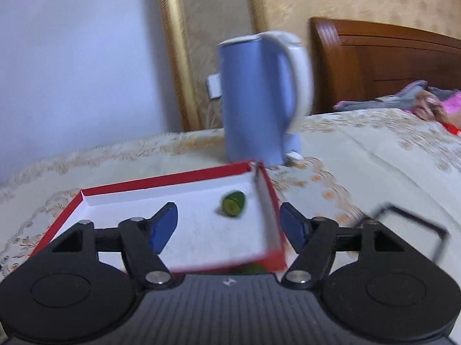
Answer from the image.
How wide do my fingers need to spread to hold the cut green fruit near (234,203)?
2.9 centimeters.

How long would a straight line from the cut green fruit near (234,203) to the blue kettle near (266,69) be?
22.1 centimeters.

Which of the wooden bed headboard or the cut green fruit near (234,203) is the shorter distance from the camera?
The cut green fruit.

